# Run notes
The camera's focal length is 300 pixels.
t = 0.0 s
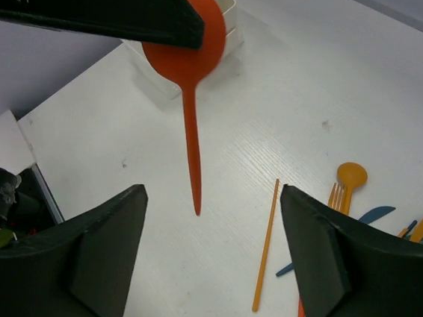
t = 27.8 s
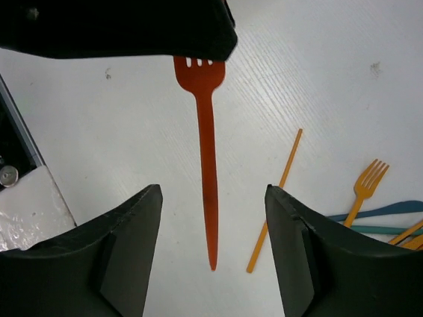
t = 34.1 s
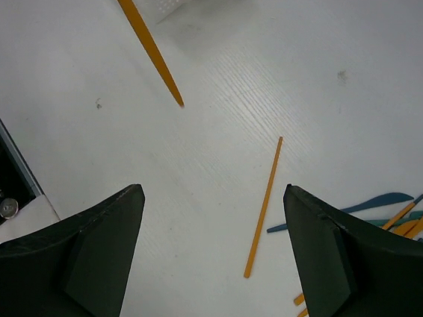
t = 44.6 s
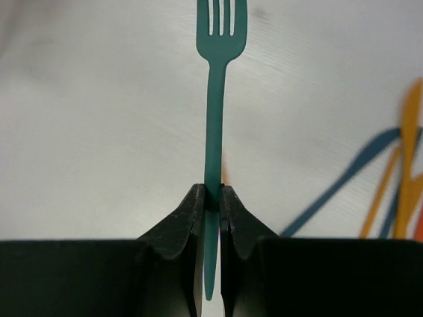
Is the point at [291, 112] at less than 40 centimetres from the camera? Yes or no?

yes

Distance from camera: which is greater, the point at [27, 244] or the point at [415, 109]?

the point at [415, 109]

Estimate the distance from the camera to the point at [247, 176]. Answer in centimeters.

roughly 27.0 centimetres

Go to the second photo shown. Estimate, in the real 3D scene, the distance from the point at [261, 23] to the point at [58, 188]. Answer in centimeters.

roughly 35.4 centimetres

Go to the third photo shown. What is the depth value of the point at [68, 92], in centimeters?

roughly 45.1 centimetres

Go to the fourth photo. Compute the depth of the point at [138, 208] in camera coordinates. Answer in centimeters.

roughly 29.1 centimetres

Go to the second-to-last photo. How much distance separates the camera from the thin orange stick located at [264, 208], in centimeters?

roughly 38.4 centimetres

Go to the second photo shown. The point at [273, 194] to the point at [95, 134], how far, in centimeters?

roughly 33.2 centimetres

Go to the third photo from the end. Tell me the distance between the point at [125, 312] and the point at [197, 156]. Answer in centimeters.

roughly 29.3 centimetres

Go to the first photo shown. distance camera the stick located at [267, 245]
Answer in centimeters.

roughly 41.6 centimetres

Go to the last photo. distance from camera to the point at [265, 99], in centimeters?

roughly 26.2 centimetres

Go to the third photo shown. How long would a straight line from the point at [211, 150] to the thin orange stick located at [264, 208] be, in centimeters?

roughly 10.5 centimetres

